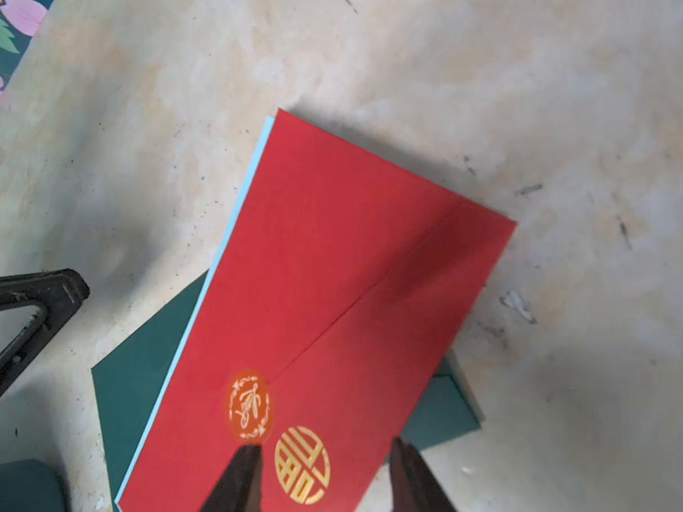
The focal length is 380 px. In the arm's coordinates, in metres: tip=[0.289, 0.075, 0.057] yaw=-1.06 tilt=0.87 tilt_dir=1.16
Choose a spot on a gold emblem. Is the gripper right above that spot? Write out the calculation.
Gold emblem: at (298, 449)
Spot straight below the gripper: (388, 429)
Offset right in the image ≈ -0.038 m
Offset up in the image ≈ -0.012 m
Image right, in the arm's axes = (cos(yaw), sin(yaw)) = (cos(-1.06), sin(-1.06)) = (0.489, -0.872)
Image up, in the arm's axes = (-sin(yaw), cos(yaw)) = (0.872, 0.489)
Move = offset right · image right + offset up · image up = -0.038 · (0.489, -0.872) + (-0.012) · (0.872, 0.489) = (-0.029, 0.027) m
Goal = tip + move = (0.289, 0.075) + (-0.029, 0.027) = (0.260, 0.102) m
Length of the move = √((-0.029)² + 0.027²) = 0.040 m
Lined up (within 0.02 m)? 0.040 ≥ 0.02, so no
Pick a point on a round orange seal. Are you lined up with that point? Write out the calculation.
Round orange seal: at (249, 390)
Spot straight below the gripper: (388, 429)
Offset right in the image ≈ -0.063 m
Offset up in the image ≈ 0.007 m
Image right, in the arm's axes = (cos(yaw), sin(yaw)) = (cos(-1.06), sin(-1.06)) = (0.489, -0.872)
Image up, in the arm's axes = (-sin(yaw), cos(yaw)) = (0.872, 0.489)
Move = offset right · image right + offset up · image up = -0.063 · (0.489, -0.872) + 0.007 · (0.872, 0.489) = (-0.025, 0.058) m
Goal = tip + move = (0.289, 0.075) + (-0.025, 0.058) = (0.264, 0.133) m
Length of the move = √((-0.025)² + 0.058²) = 0.063 m
Lined up (within 0.02 m)? 0.063 ≥ 0.02, so no
